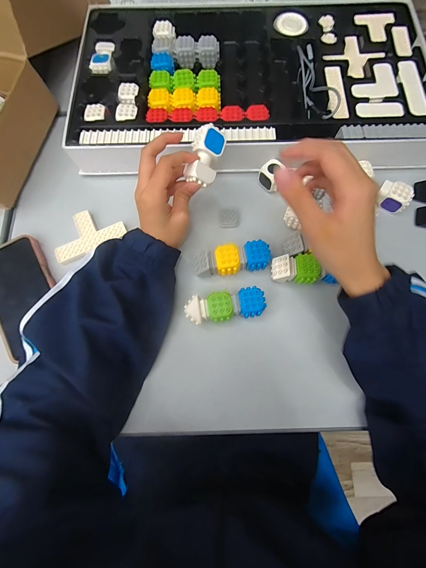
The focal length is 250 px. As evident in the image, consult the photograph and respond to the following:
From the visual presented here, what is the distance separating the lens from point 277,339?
329 millimetres

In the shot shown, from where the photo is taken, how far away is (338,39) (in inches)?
15.98

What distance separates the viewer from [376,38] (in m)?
0.40

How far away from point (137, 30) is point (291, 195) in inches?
17.22

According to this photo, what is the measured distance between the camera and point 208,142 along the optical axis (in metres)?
0.30

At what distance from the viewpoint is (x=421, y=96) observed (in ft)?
1.19

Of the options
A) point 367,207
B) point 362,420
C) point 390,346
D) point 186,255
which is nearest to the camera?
point 367,207

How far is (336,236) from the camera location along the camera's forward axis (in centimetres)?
21.1

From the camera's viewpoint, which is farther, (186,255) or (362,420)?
(186,255)

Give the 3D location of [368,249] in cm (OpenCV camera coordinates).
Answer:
(13.4, -3.0, 21.0)

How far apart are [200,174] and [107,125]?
0.18m

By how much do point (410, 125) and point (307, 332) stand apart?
33.1 centimetres

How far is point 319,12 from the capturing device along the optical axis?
420mm

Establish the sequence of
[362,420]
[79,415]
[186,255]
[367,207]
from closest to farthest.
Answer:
[367,207] < [79,415] < [362,420] < [186,255]

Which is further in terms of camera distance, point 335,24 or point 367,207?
point 335,24

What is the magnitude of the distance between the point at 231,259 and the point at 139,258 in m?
0.12

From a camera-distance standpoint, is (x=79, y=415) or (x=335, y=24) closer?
(x=79, y=415)

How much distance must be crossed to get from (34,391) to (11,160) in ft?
1.09

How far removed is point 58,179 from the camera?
42.0cm

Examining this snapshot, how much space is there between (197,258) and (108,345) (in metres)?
0.15

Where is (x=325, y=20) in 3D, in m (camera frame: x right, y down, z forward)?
(0.187, -0.436, 0.418)

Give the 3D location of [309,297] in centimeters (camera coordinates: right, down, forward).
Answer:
(12.9, 1.9, 32.6)

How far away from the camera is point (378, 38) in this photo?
399 millimetres
